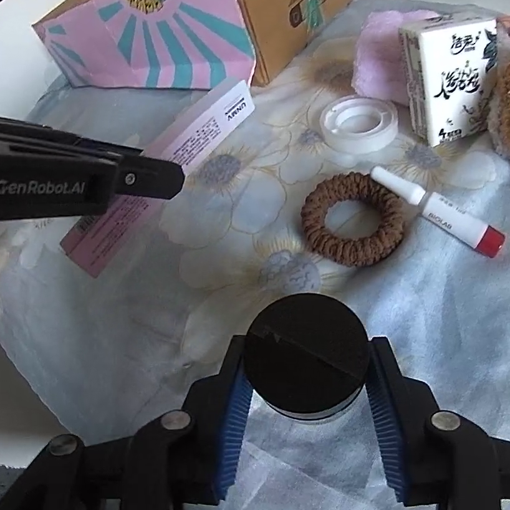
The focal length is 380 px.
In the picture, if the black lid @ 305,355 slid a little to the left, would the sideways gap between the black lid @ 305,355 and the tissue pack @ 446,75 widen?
yes
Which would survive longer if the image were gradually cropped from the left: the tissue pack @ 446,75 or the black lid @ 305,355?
the tissue pack
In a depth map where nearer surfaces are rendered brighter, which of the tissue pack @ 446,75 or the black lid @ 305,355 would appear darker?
the tissue pack
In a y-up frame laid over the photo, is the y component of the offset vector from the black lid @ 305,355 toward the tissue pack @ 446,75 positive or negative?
positive
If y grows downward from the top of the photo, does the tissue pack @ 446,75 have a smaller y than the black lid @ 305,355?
yes
